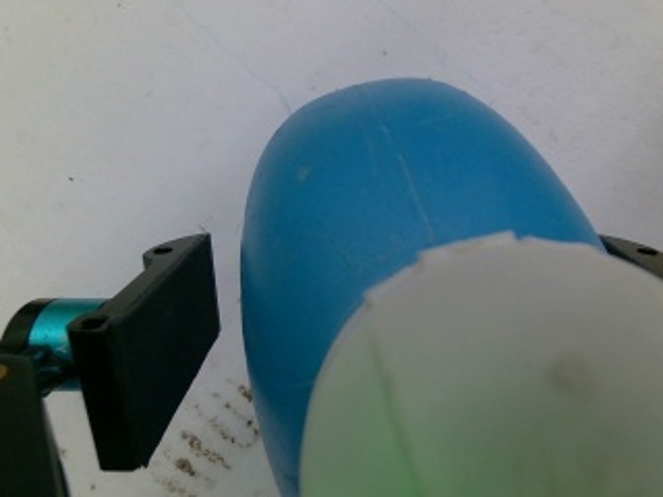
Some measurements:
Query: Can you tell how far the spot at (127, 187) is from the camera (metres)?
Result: Its depth is about 0.231 m.
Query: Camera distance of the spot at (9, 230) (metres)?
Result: About 0.232 m from the camera.
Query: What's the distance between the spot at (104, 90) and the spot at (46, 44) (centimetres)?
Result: Best guess: 3.9 cm.
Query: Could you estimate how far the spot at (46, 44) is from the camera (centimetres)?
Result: Maybe 23.9 cm.
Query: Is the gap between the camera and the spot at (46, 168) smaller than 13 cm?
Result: No.
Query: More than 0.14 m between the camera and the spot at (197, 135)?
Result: Yes.
